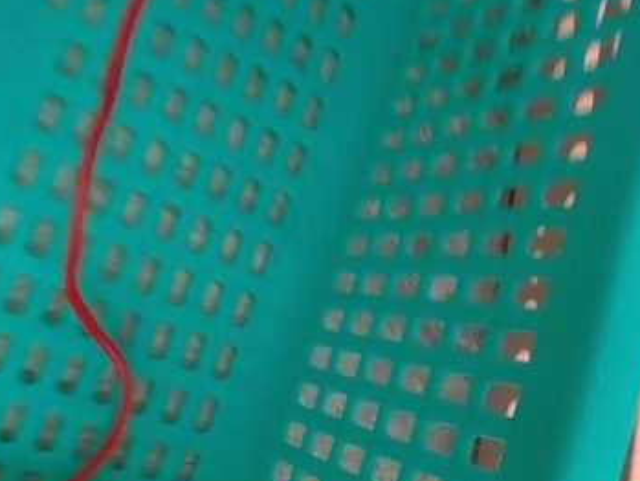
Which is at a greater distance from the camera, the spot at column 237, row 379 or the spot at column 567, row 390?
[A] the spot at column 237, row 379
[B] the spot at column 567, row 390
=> A
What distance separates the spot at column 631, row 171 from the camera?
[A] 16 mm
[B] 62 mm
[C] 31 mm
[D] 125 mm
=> D
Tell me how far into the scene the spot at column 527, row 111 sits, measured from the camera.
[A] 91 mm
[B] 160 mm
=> B
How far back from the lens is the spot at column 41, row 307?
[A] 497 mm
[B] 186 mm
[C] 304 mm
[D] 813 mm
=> B
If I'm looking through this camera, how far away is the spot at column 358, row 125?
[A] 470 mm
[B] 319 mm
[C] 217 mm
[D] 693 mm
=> C
